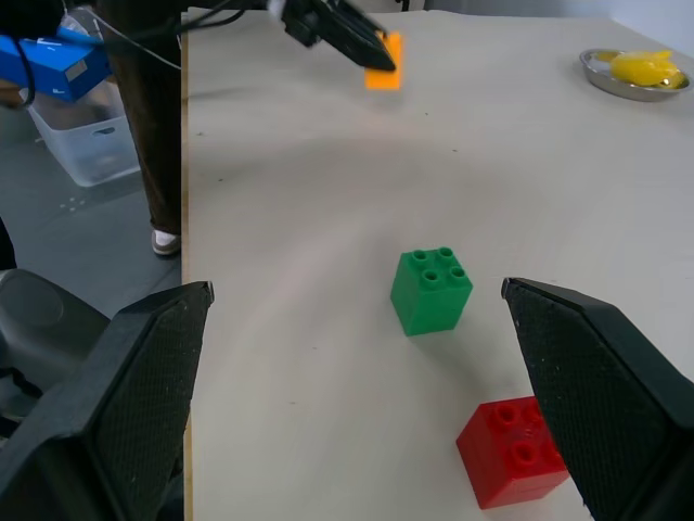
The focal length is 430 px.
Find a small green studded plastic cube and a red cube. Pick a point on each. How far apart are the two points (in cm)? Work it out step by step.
Small green studded plastic cube: pixel (432, 287), depth ≈ 22.2 cm
Red cube: pixel (514, 464), depth ≈ 15.9 cm
Offset across the image ≈ 6.5 cm
Depth offset = 22.2 − 15.9 = 6.3 cm
Total distance = √(offset across the image² + depth offset²) = √(6.5² + 6.3²) = 9.1 cm
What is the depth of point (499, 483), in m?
0.17
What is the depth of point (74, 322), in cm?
40.0
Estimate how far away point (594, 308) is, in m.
0.07
